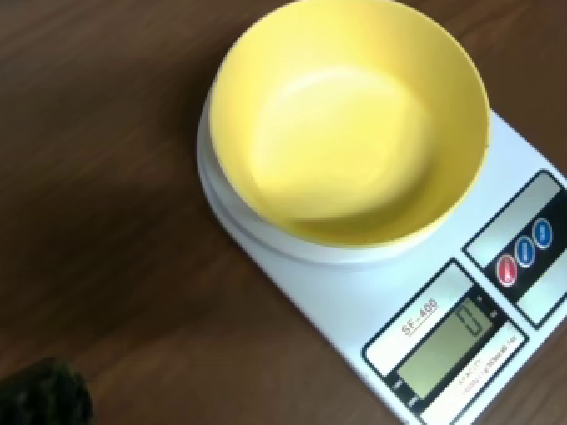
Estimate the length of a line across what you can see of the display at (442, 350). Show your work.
Physical size ≈ 5.1 cm
Edge pixels: (409, 385), (481, 311)
Size in the image = √((481 − 409)² + (385 − 311)²) = 103 px
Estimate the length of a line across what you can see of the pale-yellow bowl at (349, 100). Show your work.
Physical size ≈ 12.2 cm
Edge pixels: (209, 120), (489, 120)
Size in the image = 489 − 209 = 280 px
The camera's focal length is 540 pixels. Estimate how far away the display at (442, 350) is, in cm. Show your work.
Depth = focal length × physical size / size in the image = 540 × 5.1 / 103 = 26.7 cm
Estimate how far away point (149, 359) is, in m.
0.271
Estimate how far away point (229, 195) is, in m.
0.262
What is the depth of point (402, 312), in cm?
26.6
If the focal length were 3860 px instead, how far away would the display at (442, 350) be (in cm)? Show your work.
Depth = focal length × physical size / size in the image = 3860 × 5.1 / 103 = 191.1 cm
